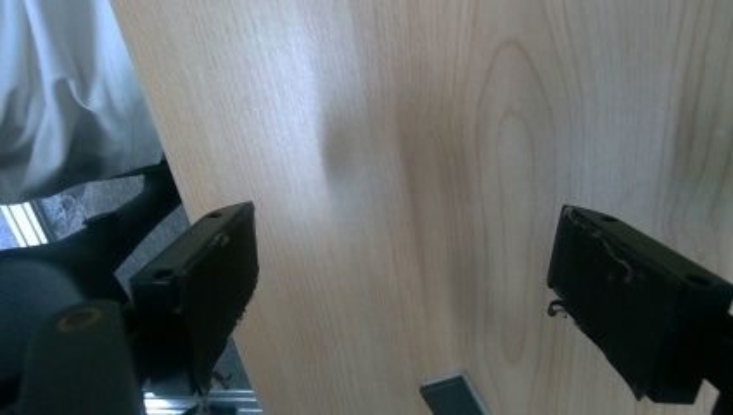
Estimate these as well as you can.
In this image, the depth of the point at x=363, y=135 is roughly 13.1 centimeters.
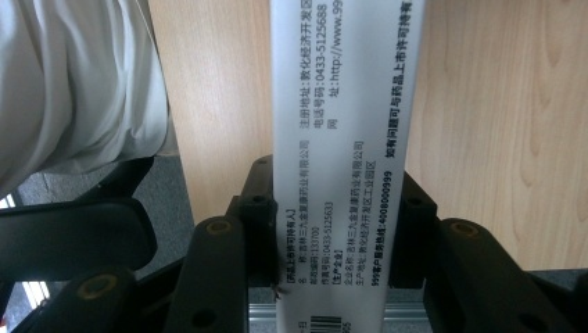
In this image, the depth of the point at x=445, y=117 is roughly 28.4 centimeters.
